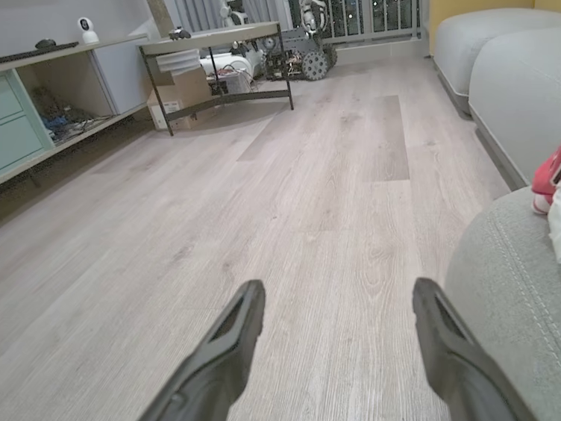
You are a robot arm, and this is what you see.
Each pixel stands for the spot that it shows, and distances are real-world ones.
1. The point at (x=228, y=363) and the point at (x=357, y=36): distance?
The distance of the point at (x=228, y=363) from the point at (x=357, y=36) is about 4.08 m.
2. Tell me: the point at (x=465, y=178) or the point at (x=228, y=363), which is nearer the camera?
Out of the point at (x=465, y=178) and the point at (x=228, y=363), closest to the camera is the point at (x=228, y=363).
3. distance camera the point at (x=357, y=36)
The camera's distance to the point at (x=357, y=36) comes out to 3.70 m.
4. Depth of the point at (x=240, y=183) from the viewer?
The point at (x=240, y=183) appears at a camera distance of 1.48 m.
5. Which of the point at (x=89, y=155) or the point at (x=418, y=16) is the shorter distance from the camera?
Of the point at (x=89, y=155) and the point at (x=418, y=16), nearest the camera position is the point at (x=89, y=155).
